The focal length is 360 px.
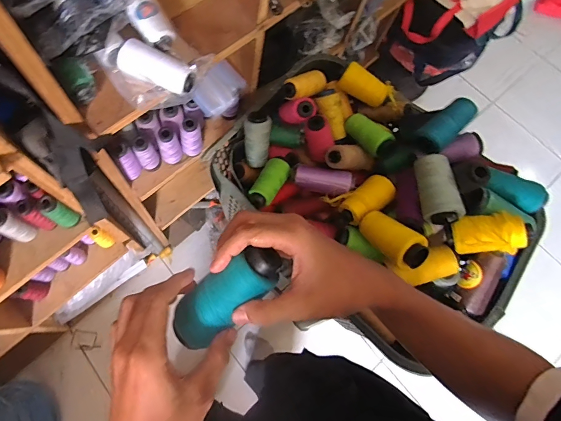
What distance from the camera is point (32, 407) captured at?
3.303ft

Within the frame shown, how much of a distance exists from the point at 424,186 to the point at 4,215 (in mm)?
738

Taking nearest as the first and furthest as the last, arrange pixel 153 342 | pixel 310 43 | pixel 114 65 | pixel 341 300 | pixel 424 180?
pixel 153 342 → pixel 341 300 → pixel 114 65 → pixel 424 180 → pixel 310 43

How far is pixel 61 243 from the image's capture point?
2.332ft

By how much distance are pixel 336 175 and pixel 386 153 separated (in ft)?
0.441

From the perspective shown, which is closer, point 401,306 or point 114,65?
point 401,306

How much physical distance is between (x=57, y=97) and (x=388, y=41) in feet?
3.905

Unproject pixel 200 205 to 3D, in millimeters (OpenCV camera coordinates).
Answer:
(-299, -21, 1297)

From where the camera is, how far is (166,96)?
0.491 metres

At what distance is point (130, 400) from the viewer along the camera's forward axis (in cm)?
25.0

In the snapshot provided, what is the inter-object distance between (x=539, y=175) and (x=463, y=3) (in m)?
1.032

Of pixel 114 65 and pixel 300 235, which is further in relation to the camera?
pixel 114 65

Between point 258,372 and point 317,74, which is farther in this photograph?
point 258,372

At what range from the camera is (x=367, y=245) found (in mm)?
660

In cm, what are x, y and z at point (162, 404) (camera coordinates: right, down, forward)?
(-8.3, 13.3, 25.2)

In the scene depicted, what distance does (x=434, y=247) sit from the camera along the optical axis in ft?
2.109

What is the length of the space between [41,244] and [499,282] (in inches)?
33.47

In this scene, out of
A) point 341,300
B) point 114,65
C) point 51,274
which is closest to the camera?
point 341,300

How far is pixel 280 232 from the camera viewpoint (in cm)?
28.6

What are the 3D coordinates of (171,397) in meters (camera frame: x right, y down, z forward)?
(-0.078, 0.130, 0.257)

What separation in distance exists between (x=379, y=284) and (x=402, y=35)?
1170 millimetres

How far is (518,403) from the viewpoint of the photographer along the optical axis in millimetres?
369

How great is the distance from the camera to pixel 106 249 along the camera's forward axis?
38.99 inches
